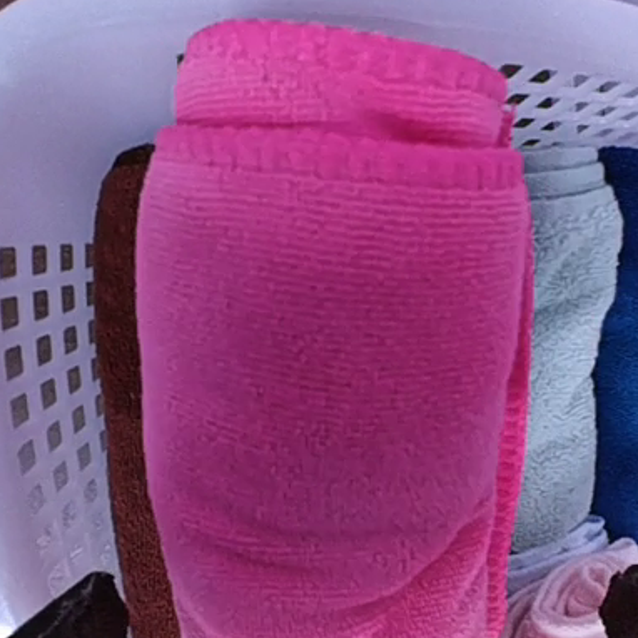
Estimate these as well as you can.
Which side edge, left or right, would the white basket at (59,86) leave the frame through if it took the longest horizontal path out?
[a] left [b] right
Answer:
[b]
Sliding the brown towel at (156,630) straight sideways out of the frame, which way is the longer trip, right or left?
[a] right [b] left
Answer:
[a]
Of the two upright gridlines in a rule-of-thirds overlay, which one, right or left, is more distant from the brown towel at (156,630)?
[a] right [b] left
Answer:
[a]
